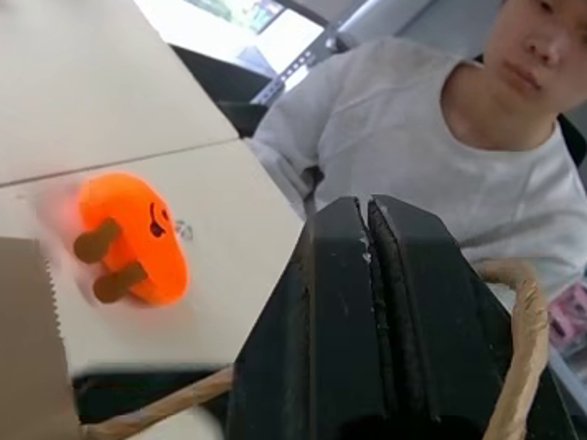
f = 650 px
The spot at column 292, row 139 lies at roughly 98.3cm from the camera.
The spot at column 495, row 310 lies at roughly 7.0cm from the camera.
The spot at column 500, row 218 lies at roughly 85.3cm from the camera.
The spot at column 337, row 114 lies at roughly 94.6cm from the camera.
